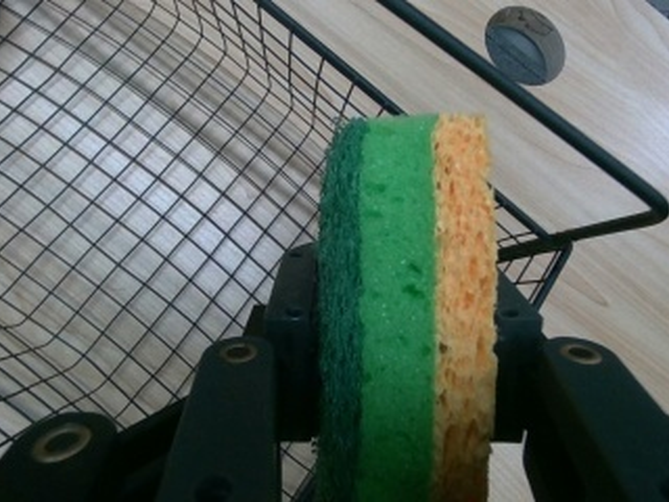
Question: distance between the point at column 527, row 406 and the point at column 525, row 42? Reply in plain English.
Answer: The actual distance between the point at column 527, row 406 and the point at column 525, row 42 is close to 257 millimetres.

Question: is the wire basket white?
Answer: no, it's black

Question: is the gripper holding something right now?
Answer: yes, it is

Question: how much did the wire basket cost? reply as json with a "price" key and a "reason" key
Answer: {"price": null, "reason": "can't tell the price from the photo"}

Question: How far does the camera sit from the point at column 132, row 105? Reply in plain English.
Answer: The point at column 132, row 105 sits 207 millimetres from the camera.

